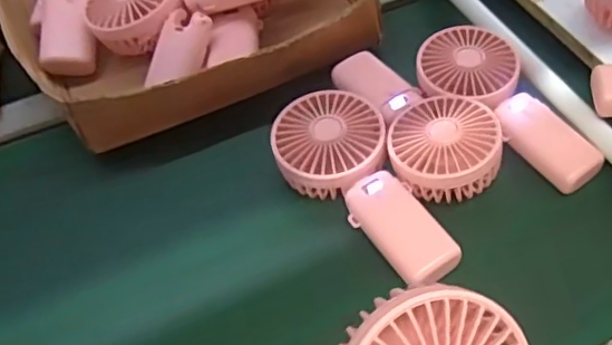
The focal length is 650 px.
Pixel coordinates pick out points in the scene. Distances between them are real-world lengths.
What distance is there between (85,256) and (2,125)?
0.203m

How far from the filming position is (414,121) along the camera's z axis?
50.3 centimetres

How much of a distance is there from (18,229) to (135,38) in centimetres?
24.2

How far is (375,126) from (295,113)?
0.065 m

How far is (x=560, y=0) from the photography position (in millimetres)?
575

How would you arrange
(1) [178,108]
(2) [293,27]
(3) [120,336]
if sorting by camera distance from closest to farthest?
1. (1) [178,108]
2. (2) [293,27]
3. (3) [120,336]

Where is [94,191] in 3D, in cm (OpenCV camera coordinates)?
(-22.4, 2.0, 77.2)

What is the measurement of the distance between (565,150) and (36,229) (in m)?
0.542

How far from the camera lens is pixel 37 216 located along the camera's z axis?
2.409 ft

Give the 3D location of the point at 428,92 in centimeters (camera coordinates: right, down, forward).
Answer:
(10.6, -6.8, 53.7)

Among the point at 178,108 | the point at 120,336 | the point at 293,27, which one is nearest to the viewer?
the point at 178,108

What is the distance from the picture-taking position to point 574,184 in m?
0.468

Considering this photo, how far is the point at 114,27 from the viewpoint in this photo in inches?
24.50

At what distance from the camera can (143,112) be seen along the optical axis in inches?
21.46

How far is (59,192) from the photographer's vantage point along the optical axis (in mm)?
743

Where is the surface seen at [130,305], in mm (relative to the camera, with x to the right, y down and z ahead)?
(-197, 157, 822)

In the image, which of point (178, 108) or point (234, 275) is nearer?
point (178, 108)

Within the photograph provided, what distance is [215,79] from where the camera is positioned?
1.816 ft

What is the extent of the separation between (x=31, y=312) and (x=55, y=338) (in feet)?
0.133

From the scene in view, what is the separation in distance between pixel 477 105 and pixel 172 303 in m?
0.472

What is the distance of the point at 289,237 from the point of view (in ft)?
2.787

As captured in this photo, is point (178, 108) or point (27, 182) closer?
point (178, 108)
